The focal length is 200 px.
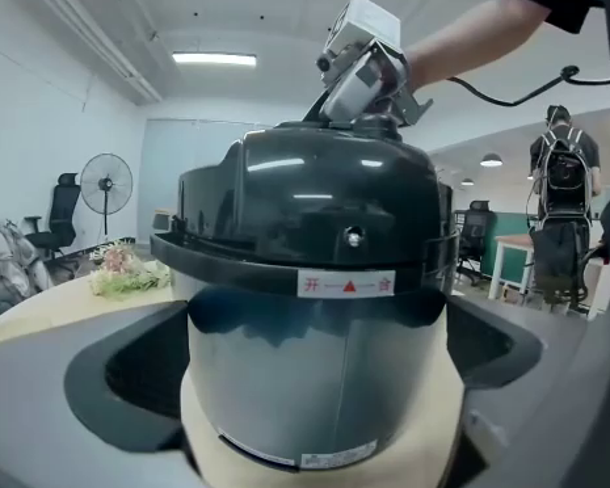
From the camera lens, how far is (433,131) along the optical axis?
3.061 metres

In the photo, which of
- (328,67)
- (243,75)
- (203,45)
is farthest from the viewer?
(243,75)

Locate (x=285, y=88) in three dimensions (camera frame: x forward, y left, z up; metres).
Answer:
(3.295, 0.487, 3.143)

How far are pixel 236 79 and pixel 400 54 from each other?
4.475 metres

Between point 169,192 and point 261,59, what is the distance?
3116mm

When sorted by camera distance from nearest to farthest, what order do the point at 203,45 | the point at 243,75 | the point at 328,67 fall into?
the point at 328,67 < the point at 203,45 < the point at 243,75

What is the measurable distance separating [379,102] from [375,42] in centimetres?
7.0

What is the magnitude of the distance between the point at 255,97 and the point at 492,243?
485.2 cm

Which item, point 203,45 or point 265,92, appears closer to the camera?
point 203,45

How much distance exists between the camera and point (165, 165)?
3.224 meters

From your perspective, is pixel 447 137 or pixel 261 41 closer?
pixel 261 41

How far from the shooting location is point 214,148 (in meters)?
3.340

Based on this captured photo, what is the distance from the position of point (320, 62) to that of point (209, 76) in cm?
455.0

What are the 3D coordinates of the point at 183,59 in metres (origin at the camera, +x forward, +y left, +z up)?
(1.864, 1.853, 2.492)

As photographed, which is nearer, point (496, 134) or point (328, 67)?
point (328, 67)

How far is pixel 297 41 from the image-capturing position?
2.226 m

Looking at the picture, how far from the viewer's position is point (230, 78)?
302.6cm

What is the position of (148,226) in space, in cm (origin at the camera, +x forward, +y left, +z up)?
(339.4, 304.5, 23.8)

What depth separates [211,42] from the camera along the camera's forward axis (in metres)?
2.218

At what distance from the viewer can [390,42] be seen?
0.437 ft

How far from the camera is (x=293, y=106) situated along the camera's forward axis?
3.437m

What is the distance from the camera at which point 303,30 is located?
2127mm

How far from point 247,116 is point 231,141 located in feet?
1.952
